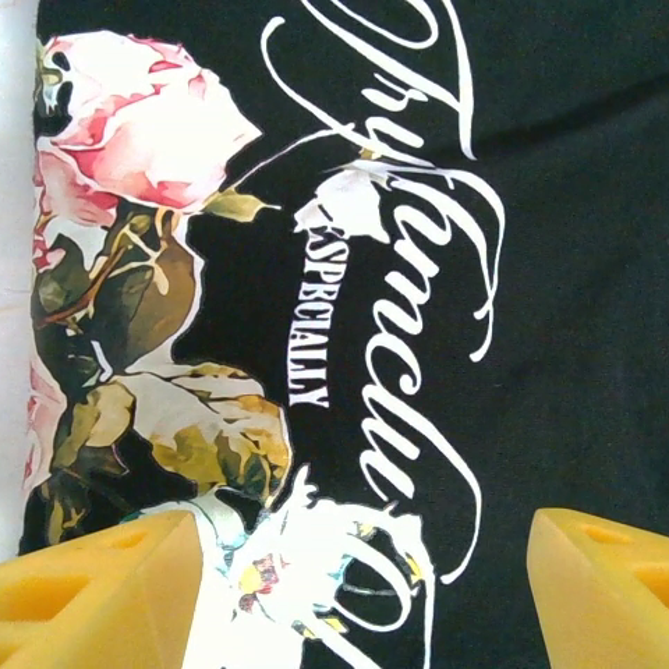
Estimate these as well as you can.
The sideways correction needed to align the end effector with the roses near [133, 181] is 5.4 cm to the left.
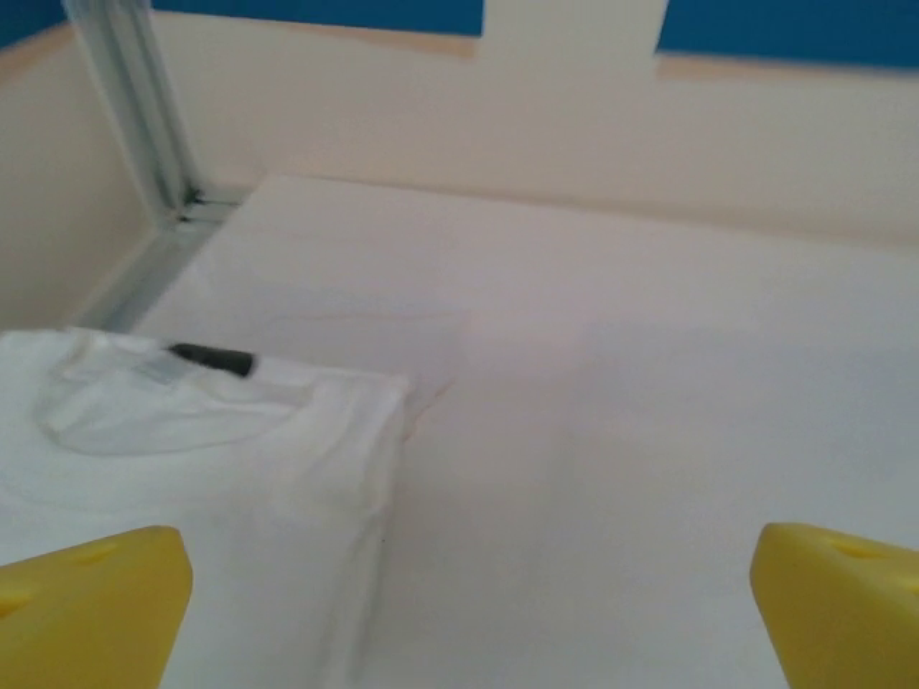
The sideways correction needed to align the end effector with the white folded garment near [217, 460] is 10.5 cm to the left.
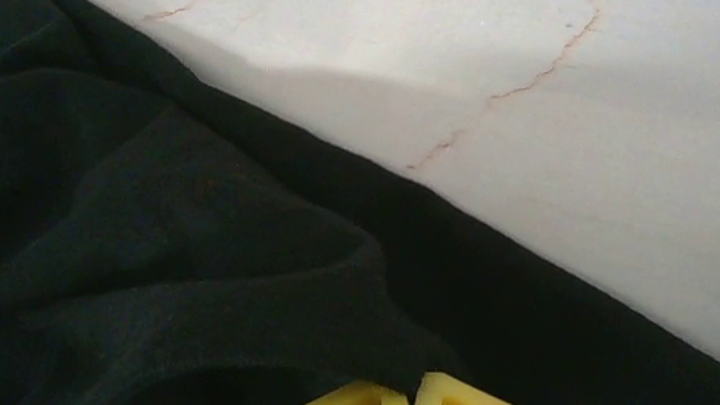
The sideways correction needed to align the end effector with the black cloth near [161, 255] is 6.8 cm to the left.
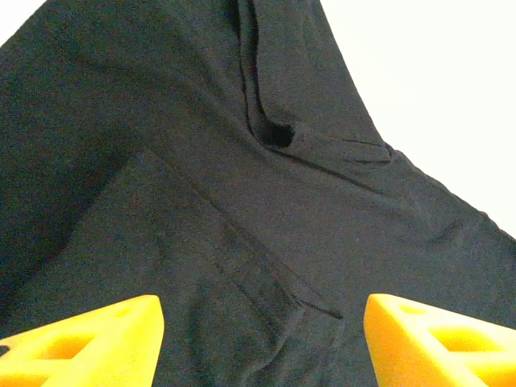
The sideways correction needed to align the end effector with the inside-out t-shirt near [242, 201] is 1.2 cm to the left.
